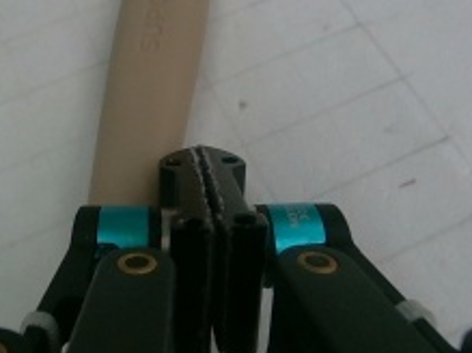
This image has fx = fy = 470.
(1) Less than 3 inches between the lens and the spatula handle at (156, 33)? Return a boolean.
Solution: false
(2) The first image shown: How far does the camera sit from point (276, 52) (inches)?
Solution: Around 5 inches.
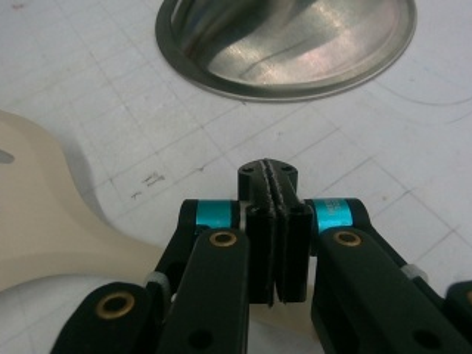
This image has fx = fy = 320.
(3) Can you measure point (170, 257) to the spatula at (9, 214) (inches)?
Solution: ~3 inches
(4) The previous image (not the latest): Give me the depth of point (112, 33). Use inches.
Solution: Somewhere near 5 inches.
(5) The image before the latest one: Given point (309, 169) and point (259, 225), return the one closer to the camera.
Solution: That would be point (259, 225).
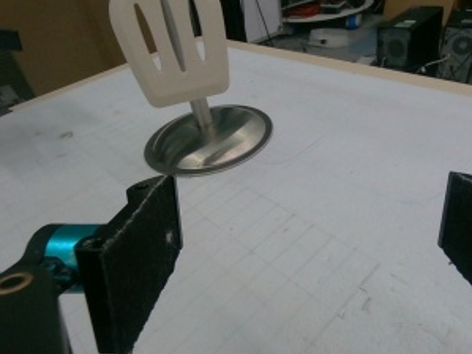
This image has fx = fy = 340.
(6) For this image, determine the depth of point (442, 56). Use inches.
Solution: The camera is 58 inches from point (442, 56).
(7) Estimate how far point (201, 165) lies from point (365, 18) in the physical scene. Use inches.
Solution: ~126 inches
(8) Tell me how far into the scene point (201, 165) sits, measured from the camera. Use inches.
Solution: Roughly 14 inches from the viewpoint.
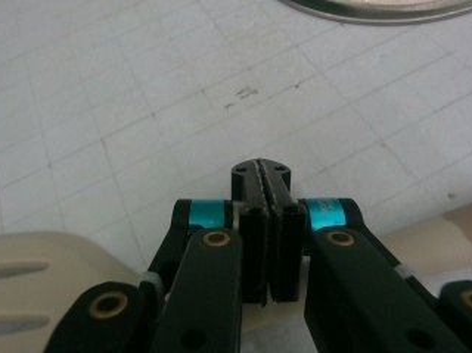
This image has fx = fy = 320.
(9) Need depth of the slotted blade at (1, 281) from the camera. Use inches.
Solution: About 4 inches from the camera.
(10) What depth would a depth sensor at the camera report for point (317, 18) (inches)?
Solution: 6 inches or so.
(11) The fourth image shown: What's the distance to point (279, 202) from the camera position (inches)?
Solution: Looks like 3 inches.
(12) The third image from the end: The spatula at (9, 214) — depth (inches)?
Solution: The camera is 5 inches from the spatula at (9, 214).
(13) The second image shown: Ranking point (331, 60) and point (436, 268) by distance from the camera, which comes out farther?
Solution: Point (331, 60) is farther.
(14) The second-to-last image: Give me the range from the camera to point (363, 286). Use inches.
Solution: That's 8 inches.
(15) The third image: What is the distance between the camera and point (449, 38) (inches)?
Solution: I'd estimate 56 inches.
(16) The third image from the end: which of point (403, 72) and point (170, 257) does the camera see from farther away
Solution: Looks like point (403, 72).
